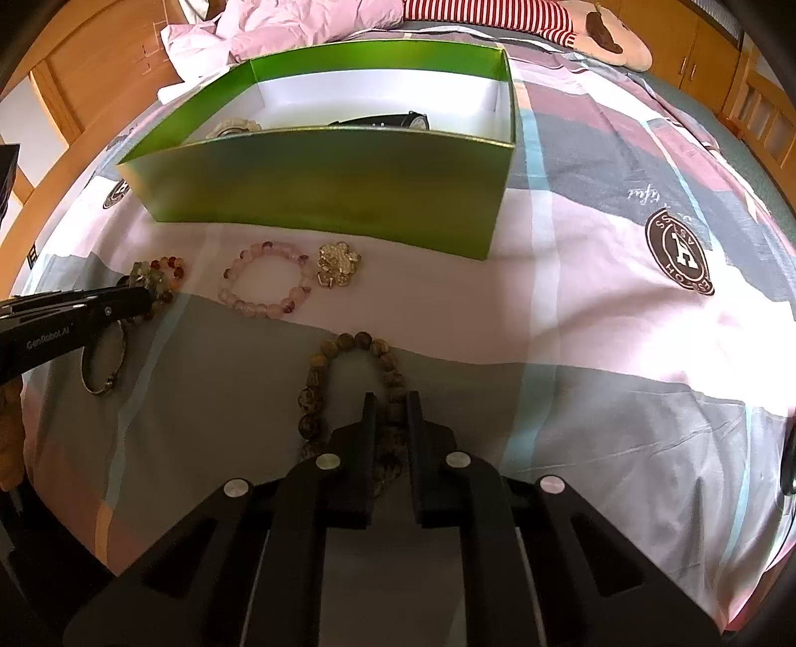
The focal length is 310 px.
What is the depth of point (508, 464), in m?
0.112
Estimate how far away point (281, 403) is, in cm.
13.1
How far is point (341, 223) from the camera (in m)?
0.161
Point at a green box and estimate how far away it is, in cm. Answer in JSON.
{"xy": [429, 189], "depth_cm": 12.5}
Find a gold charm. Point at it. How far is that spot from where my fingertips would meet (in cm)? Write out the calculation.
Where the fingertips would meet: pixel (396, 408), depth ≈ 12.9 cm
Gold charm: pixel (338, 261), depth ≈ 15.3 cm
Ahead = object depth - fingertip depth = 15.3 - 12.9 = 2.4 cm
Right of the fingertips ≈ -2.9 cm
Down from the fingertips ≈ -6.8 cm
Straight-line distance = √(ahead² + right² + down²) = √(2.4² + (-2.9)² + (-6.8)²) = 7.8 cm
